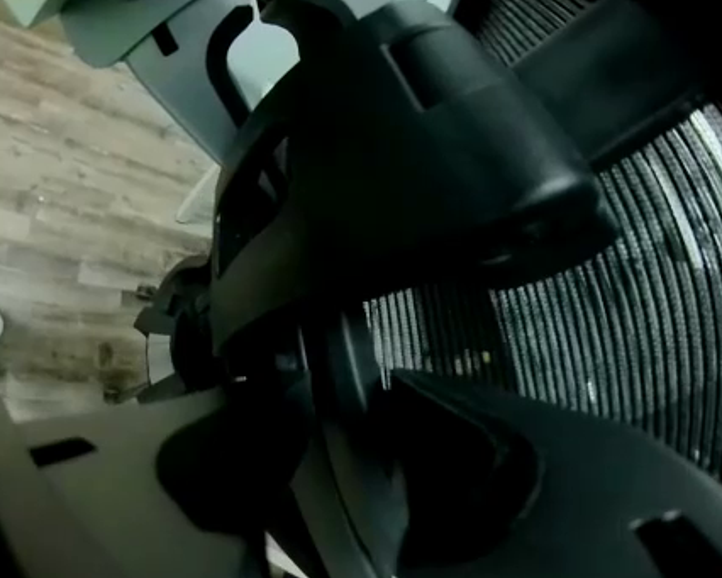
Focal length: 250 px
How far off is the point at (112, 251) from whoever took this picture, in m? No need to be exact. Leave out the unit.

0.69

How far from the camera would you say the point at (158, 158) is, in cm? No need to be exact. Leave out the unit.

88

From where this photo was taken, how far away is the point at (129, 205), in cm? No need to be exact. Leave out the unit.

76

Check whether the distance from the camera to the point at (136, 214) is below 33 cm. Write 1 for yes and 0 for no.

0

